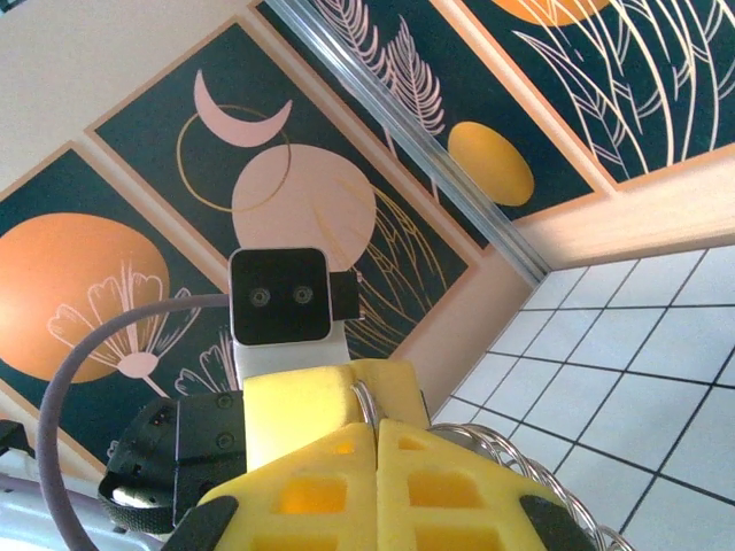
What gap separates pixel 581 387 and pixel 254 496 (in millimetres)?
559

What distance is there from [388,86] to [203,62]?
0.32m

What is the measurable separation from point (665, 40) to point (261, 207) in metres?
0.59

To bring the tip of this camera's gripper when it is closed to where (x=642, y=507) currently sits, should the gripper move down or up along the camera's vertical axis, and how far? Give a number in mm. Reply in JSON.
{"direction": "down", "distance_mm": 155}

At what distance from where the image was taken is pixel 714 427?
37.9 cm

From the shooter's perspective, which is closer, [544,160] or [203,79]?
[544,160]

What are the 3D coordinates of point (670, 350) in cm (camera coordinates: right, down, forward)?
(32.3, 7.5, 47.9)

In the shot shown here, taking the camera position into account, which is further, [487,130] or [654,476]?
[487,130]

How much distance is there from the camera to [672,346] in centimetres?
48.1

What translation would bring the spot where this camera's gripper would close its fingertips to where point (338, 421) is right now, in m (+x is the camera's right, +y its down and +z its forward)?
(-0.009, -0.003, 0.009)

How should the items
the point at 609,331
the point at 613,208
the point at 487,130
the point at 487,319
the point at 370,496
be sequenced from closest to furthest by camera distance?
the point at 370,496 → the point at 609,331 → the point at 613,208 → the point at 487,130 → the point at 487,319

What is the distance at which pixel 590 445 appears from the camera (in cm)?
46.4

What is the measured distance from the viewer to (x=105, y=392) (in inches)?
27.34

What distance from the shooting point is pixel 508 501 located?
2.42 inches

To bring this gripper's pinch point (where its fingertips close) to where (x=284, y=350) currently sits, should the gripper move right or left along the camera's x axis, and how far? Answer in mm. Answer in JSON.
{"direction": "left", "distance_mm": 36}

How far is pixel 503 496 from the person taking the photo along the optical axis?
62 mm

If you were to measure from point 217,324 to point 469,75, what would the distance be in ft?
1.80

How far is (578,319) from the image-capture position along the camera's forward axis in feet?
2.16

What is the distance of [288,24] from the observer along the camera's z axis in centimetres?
81.0

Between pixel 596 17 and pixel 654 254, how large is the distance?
13.07 inches

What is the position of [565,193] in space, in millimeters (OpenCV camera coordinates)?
(308, -135, 701)

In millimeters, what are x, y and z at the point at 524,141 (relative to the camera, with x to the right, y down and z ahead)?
(237, -209, 682)

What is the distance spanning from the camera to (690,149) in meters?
0.51

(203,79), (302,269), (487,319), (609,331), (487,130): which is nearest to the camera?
(302,269)

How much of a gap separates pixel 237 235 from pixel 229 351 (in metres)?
0.19

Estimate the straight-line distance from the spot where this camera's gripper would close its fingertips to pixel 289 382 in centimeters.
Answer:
3.1

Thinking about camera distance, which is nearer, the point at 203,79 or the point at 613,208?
the point at 613,208
